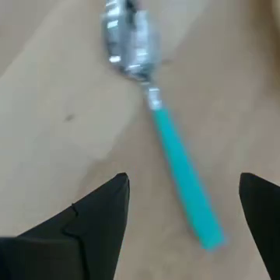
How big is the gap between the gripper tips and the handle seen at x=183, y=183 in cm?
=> 9.1
